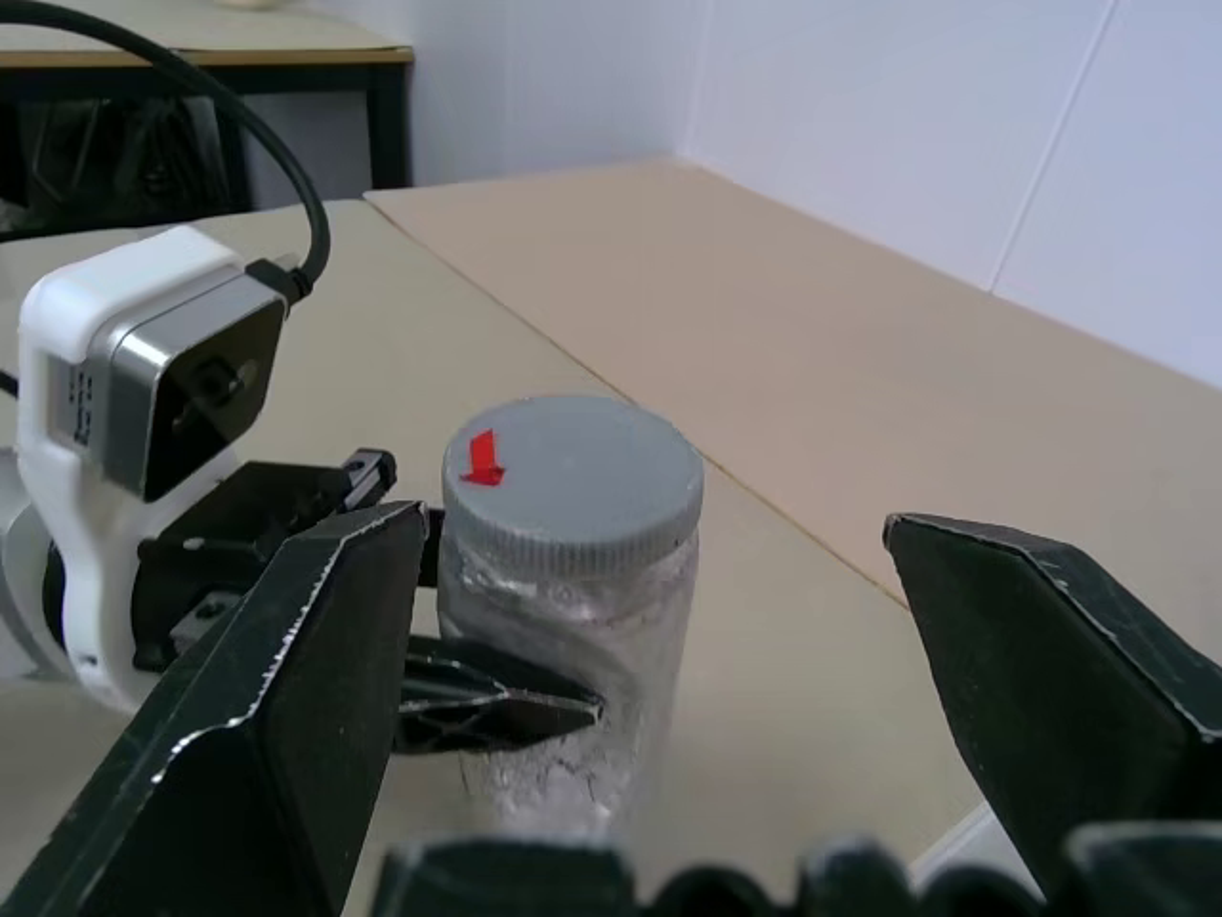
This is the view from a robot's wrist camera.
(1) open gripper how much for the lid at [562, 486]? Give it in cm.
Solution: 4.8 cm
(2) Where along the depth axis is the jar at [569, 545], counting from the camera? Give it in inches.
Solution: 5.1 in
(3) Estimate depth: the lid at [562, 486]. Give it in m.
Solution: 0.139 m
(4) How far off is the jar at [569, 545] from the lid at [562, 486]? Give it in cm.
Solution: 1.4 cm
